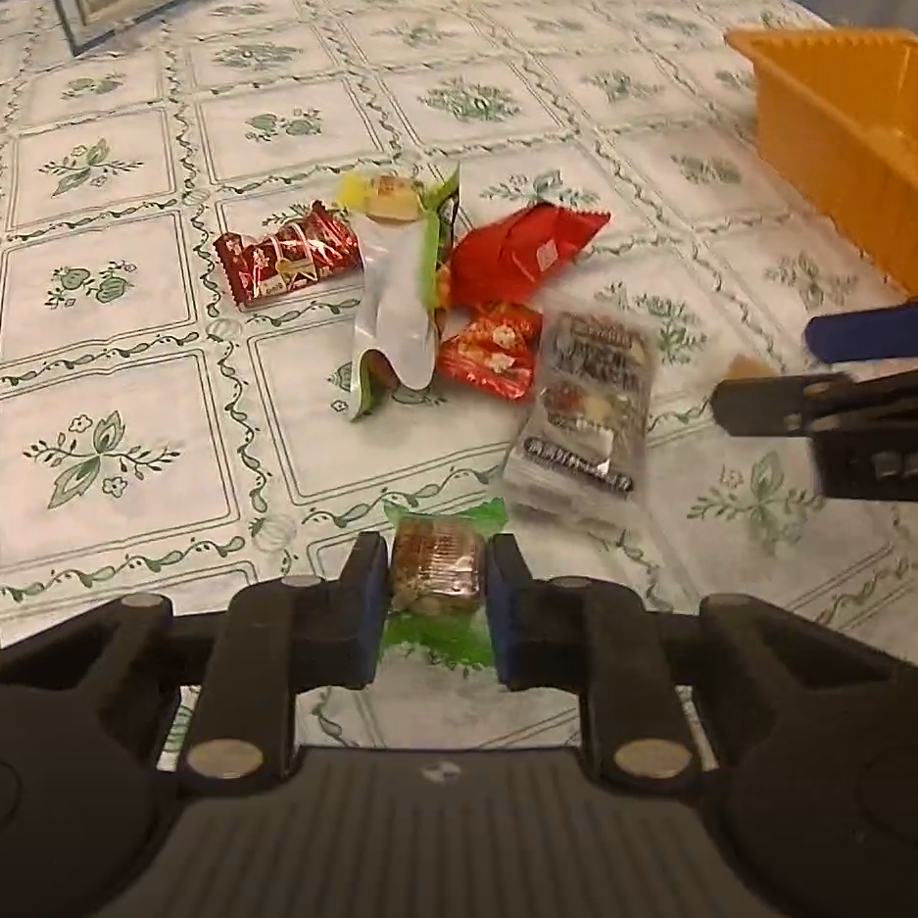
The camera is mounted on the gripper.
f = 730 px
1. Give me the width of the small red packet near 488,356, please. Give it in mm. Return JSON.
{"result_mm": 26}
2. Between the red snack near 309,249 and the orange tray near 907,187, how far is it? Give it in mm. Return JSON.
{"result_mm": 254}
